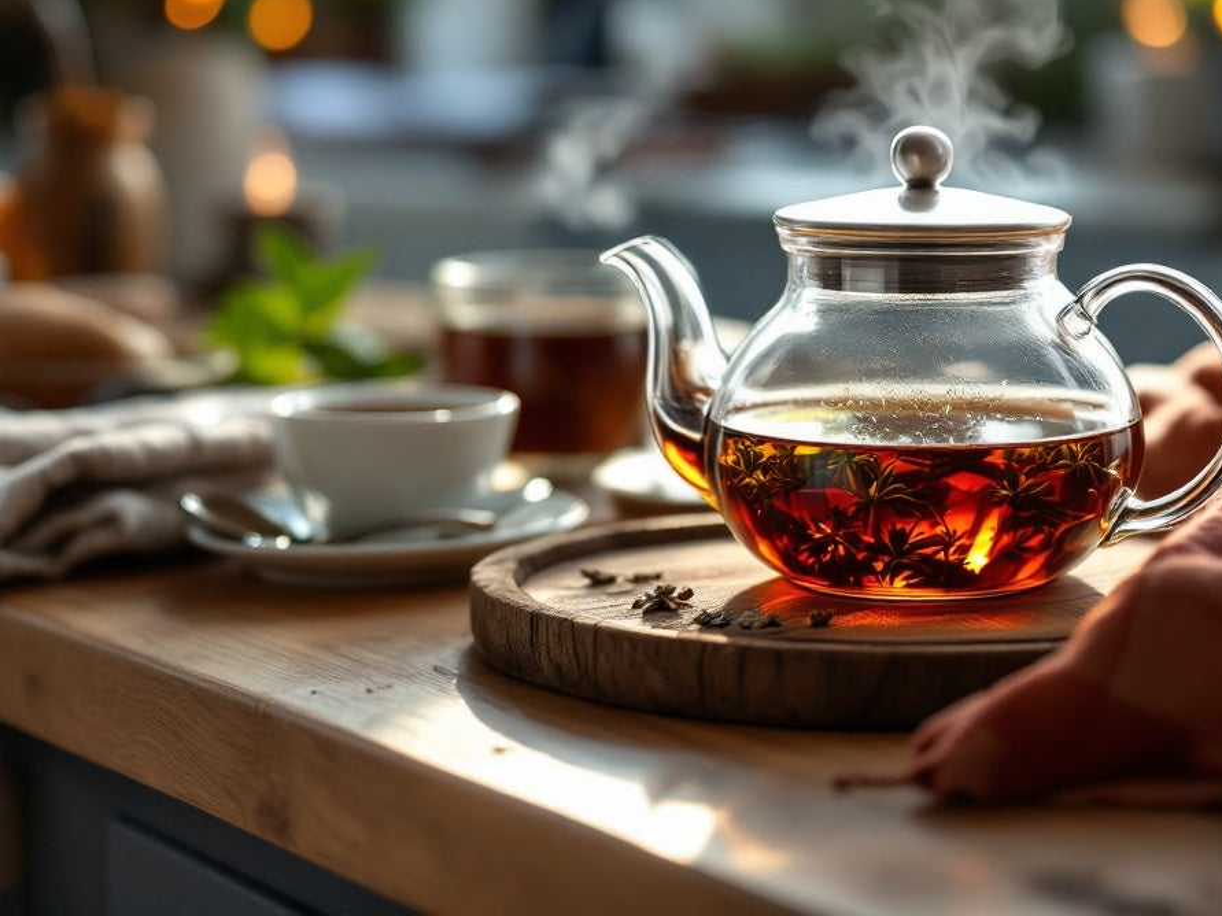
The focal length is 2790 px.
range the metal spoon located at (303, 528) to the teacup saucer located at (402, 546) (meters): 0.081
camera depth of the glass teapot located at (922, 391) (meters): 0.986
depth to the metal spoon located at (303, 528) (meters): 1.159
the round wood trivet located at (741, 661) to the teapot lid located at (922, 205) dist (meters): 0.177
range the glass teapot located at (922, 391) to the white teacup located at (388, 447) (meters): 0.252
